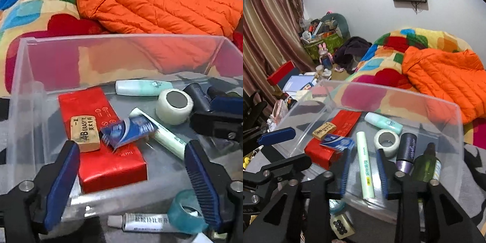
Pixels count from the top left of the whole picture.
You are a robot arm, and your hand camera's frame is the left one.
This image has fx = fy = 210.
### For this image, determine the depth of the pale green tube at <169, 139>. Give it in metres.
approximately 0.206 metres

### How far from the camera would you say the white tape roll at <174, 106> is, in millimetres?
approximately 234 millimetres

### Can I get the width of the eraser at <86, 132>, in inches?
approximately 1.0 inches

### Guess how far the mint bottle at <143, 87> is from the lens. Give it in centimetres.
approximately 25.4 centimetres

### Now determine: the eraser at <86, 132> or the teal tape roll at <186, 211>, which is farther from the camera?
the eraser

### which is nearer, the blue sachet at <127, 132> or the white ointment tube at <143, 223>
the white ointment tube

